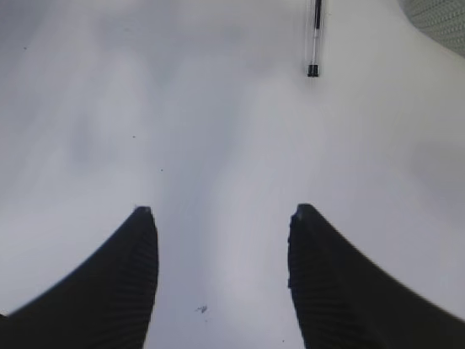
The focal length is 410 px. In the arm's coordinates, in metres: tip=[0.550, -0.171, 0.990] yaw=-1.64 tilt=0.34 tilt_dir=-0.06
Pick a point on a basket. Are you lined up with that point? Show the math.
Basket: at (442, 3)
Where the gripper would land: (217, 142)
Offset right in the picture ≈ 0.137 m
Offset up in the picture ≈ 0.091 m
Picture right, in the arm's axes = (cos(yaw), sin(yaw)) = (cos(-1.64), sin(-1.64)) = (-0.069, -0.998)
Picture up, in the arm's axes = (-sin(yaw), cos(yaw)) = (0.998, -0.069)
Move = offset right × picture right + offset up × picture up = 0.137 × (-0.069, -0.998) + 0.091 × (0.998, -0.069) = (0.081, -0.143) m
Goal = tip + move = (0.550, -0.171) + (0.081, -0.143) = (0.631, -0.314) m
Distance to move = √(0.081² + (-0.143)²) = 0.164 m
Lined up (within 0.02 m)? 0.164 ≥ 0.02, so no
